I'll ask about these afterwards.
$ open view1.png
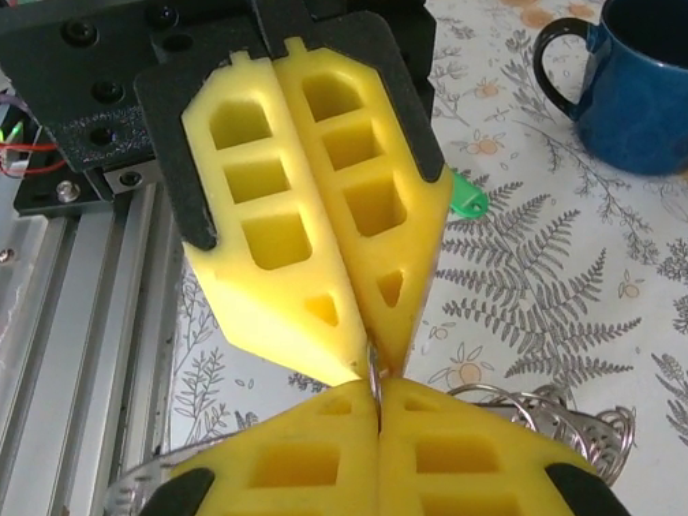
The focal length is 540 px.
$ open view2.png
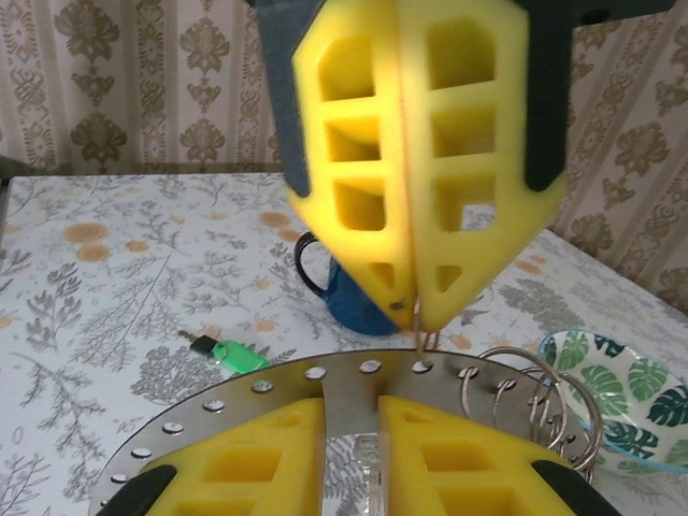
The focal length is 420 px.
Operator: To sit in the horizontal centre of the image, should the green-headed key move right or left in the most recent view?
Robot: right
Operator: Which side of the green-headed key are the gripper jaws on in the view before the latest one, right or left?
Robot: left
